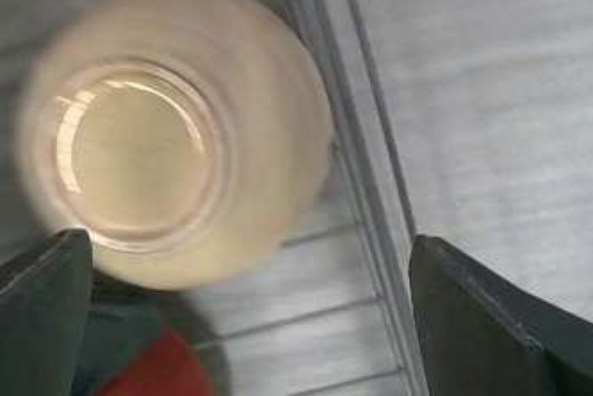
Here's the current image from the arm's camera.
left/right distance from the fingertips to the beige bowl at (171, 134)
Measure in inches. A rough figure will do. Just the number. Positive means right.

-1

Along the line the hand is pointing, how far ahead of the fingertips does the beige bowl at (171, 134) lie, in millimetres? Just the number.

58

